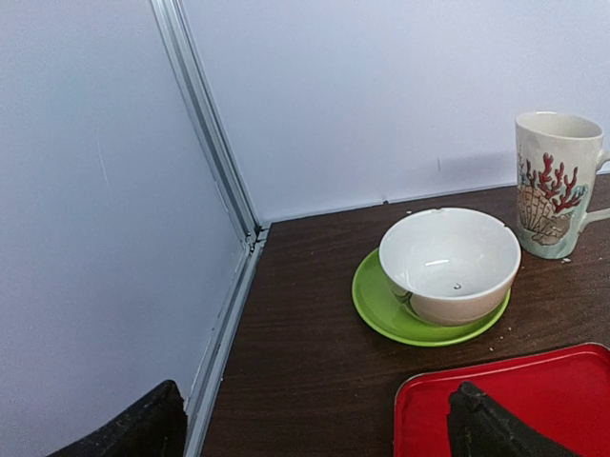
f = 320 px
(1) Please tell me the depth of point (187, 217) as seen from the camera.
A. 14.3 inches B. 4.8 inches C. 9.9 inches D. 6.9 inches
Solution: A. 14.3 inches
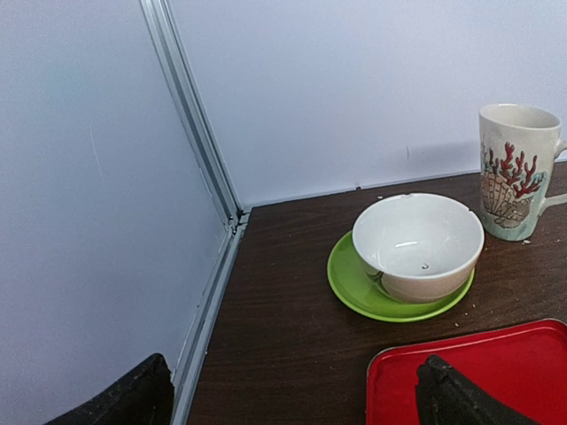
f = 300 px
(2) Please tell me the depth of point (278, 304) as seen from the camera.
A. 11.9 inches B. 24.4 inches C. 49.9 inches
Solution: A. 11.9 inches
